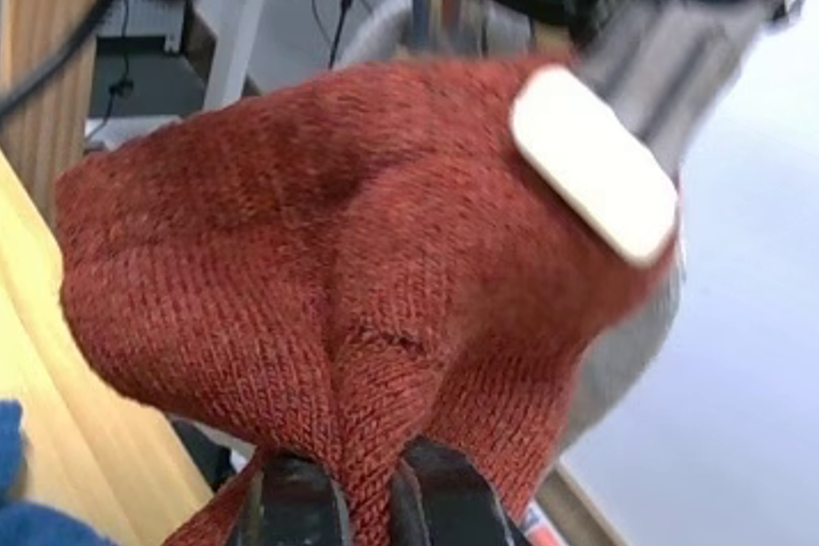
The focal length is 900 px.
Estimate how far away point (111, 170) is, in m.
0.106
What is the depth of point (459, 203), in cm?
9.9
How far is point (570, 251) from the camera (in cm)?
10.4
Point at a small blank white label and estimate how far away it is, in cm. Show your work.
Location: (593, 161)
Edge pixels: (523, 87), (668, 240)
Apparent size = √((668 - 523)² + (240 - 87)²) = 211 px
Physical size ≈ 2.6 cm
Depth = focal length × physical size / apparent size = 900 × 2.6 / 211 = 11.1 cm
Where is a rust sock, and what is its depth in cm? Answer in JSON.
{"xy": [347, 301], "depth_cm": 9.5}
